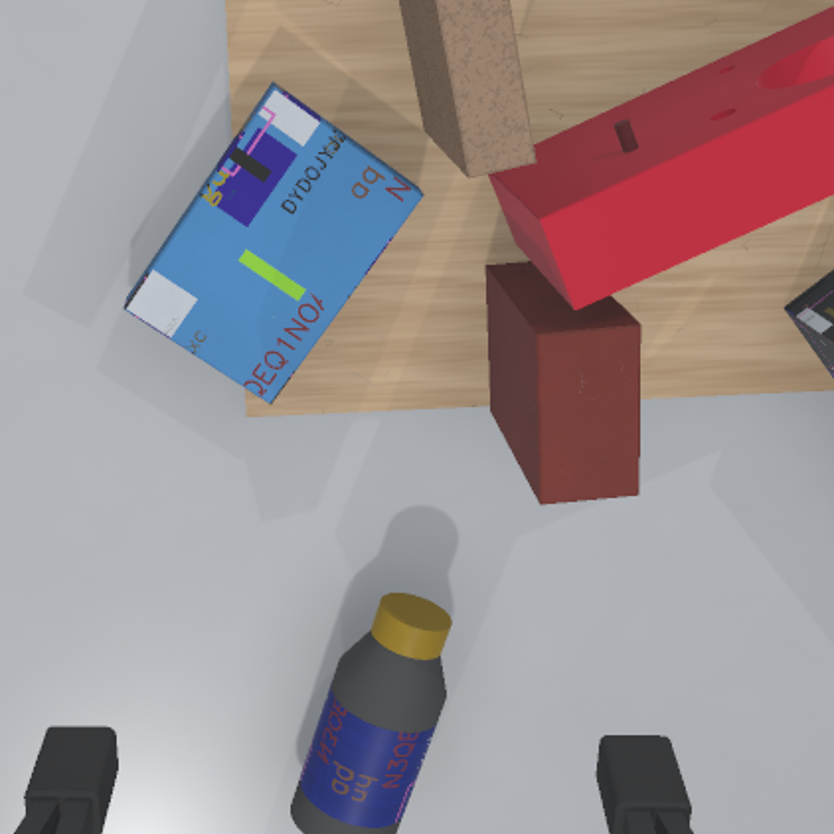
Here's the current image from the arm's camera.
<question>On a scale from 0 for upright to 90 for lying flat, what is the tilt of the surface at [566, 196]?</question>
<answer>About 1 deg</answer>
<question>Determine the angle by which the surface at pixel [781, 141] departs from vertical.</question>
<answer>About 90 deg</answer>
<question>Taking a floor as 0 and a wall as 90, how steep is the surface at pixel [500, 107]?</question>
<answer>About 0 deg</answer>
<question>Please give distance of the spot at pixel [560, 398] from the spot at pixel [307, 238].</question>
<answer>About 11 cm</answer>
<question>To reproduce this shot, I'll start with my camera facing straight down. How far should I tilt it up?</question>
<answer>About 21 deg</answer>
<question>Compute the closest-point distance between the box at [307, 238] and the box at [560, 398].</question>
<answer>About 4 cm</answer>
